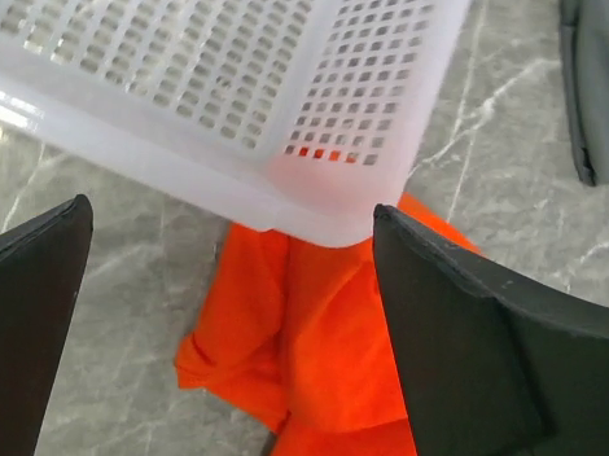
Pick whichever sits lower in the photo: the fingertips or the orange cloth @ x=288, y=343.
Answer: the orange cloth @ x=288, y=343
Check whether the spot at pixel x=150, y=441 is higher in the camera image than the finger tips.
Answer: no
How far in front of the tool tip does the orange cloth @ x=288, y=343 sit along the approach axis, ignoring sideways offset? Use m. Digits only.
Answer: 0.020
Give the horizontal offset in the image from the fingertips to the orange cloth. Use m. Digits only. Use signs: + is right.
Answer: +0.027
